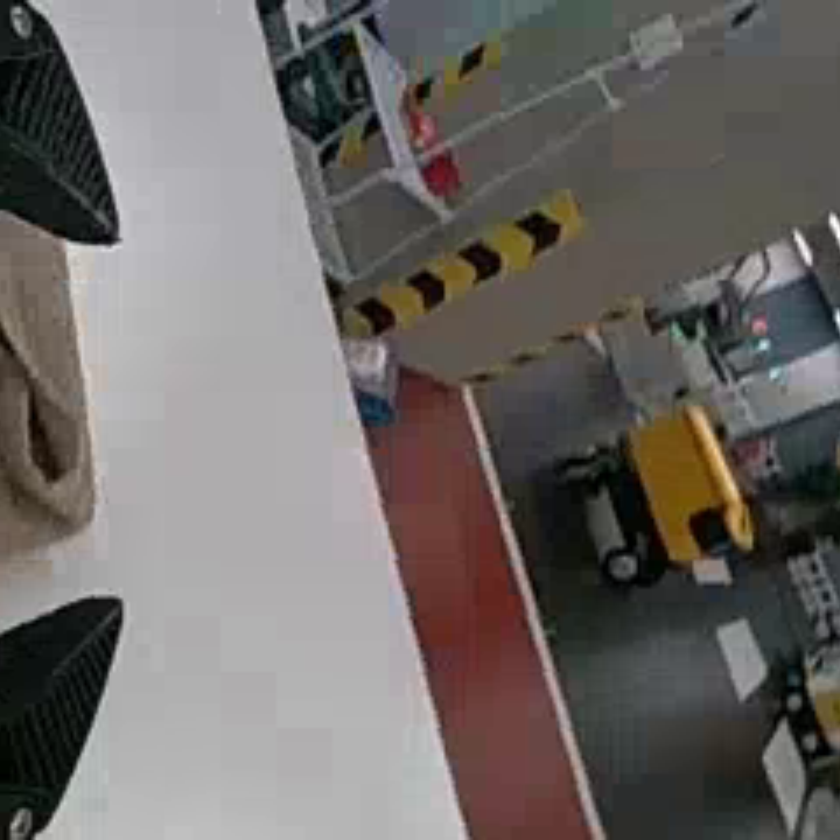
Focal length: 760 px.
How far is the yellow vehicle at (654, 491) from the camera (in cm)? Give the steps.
True size ≈ 73.8 cm
Endpoints: (628, 431), (686, 566)
Size in the image = √((686 - 628)² + (566 - 431)²) = 147 px
Depth = focal length · true size / size in the image = 760 · 73.8 / 147 = 381.6 cm
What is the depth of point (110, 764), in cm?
29.1
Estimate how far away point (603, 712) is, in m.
3.19
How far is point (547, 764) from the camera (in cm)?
251.8
